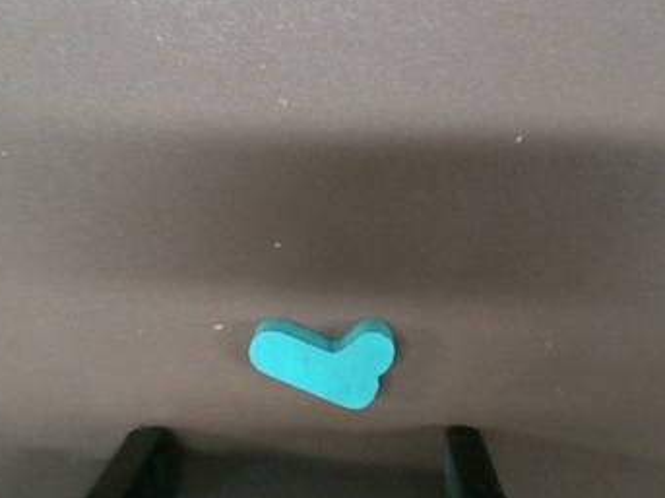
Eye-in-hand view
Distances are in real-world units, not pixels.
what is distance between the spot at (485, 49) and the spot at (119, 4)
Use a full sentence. A string stretched from the spot at (485, 49) to the spot at (119, 4) would measure 6.8 cm.
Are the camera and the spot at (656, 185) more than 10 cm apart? yes
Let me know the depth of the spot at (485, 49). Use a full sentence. The spot at (485, 49) has a depth from the camera of 13.5 cm.
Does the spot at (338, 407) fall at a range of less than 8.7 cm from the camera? no
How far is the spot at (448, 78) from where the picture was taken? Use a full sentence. The camera is separated from the spot at (448, 78) by 13.6 cm.
